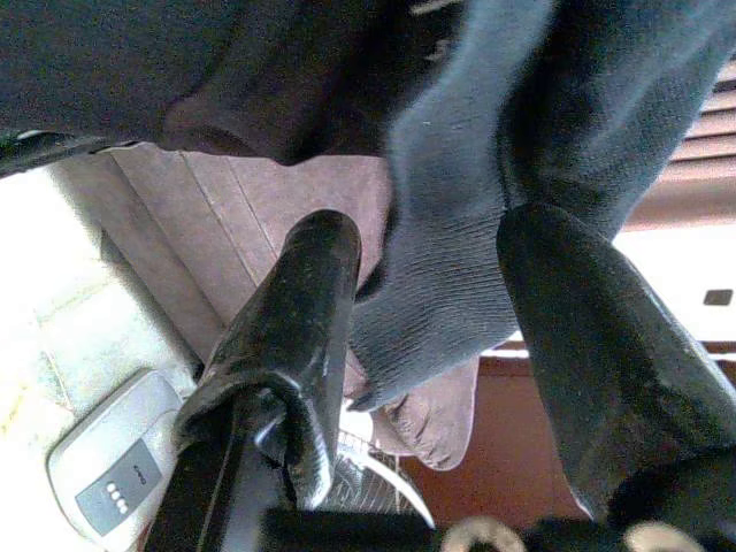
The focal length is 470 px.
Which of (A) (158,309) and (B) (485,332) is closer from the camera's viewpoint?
(B) (485,332)

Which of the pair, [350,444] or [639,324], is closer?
[639,324]

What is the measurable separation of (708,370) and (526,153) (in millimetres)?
62

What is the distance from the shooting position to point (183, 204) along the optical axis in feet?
1.873

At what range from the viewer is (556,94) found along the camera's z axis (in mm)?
92

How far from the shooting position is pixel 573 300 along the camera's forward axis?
71 mm

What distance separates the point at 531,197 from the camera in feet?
0.361

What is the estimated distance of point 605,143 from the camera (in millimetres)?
98

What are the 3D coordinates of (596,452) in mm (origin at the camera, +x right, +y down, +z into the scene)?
(31, 25, 63)

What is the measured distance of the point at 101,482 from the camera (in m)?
0.668

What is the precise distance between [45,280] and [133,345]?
17.2cm

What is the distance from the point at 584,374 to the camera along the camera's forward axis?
0.216 ft

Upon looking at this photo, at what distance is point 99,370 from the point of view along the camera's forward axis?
2.442 feet

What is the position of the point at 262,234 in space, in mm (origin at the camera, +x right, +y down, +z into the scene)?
(-129, -43, 580)

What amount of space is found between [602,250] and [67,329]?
82.3 centimetres

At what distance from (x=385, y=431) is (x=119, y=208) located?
531mm

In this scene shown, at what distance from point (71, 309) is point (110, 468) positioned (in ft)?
0.816

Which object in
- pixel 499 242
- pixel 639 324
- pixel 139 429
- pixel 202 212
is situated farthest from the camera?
pixel 139 429

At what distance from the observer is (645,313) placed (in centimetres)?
6.3

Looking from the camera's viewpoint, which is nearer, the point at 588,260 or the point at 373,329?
the point at 588,260

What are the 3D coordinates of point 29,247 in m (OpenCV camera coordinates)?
(-0.487, -0.030, 0.673)

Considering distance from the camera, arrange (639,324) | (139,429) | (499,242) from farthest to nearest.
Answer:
1. (139,429)
2. (499,242)
3. (639,324)
